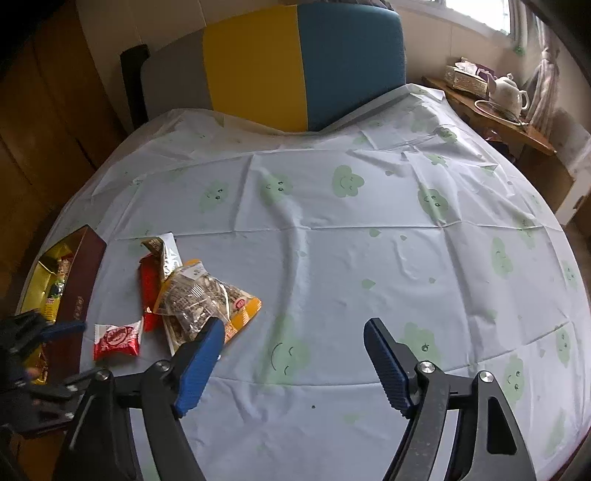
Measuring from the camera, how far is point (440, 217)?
243 millimetres

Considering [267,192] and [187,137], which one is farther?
[187,137]

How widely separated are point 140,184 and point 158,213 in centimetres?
14.6

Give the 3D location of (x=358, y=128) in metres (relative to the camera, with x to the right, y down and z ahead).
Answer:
(0.204, -0.409, 0.615)

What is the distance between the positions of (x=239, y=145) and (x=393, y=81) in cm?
60.1

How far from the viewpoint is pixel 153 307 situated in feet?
0.627

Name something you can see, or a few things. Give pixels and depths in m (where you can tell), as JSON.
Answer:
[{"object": "teapot", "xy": [509, 93]}, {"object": "brown-and-silver packet", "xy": [166, 252], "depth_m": 0.223}, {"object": "small red-and-white snack packet", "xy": [118, 339], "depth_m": 0.183}, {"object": "yellow-and-blue panel", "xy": [295, 63], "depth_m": 0.575}, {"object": "long red packet", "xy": [149, 289], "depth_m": 0.220}]

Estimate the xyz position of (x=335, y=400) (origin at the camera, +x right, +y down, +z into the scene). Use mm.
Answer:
(34, 115, 156)

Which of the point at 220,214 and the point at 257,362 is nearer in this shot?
the point at 257,362

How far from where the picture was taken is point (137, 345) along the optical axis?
185 millimetres

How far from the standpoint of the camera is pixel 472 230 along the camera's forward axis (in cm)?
22.5

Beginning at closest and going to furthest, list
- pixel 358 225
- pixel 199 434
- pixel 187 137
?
pixel 199 434, pixel 358 225, pixel 187 137

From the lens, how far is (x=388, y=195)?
273mm

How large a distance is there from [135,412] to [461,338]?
337 millimetres

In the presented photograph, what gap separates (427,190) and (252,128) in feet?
2.207

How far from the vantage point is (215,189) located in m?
0.318

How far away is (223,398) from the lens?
0.164 meters

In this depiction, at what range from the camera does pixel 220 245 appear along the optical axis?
0.260 metres
